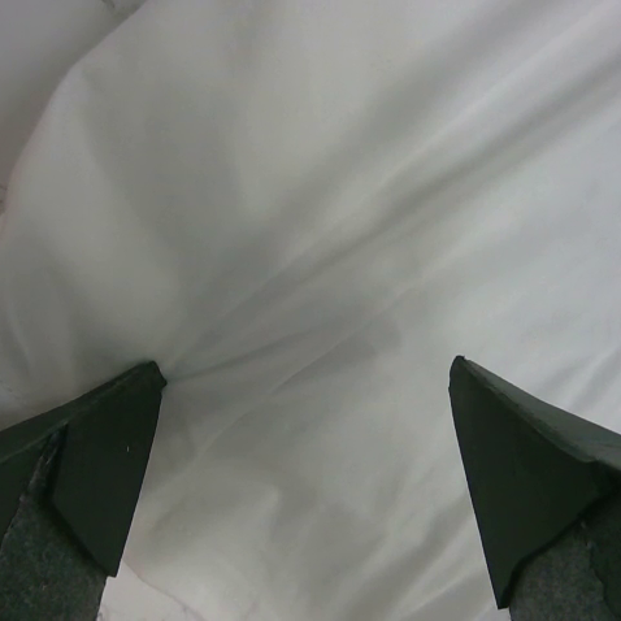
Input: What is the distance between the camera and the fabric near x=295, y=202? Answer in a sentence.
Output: The fabric near x=295, y=202 sits about 14.7 centimetres away.
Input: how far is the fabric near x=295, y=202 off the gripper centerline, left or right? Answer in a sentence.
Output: It's 0.2 centimetres to the left.
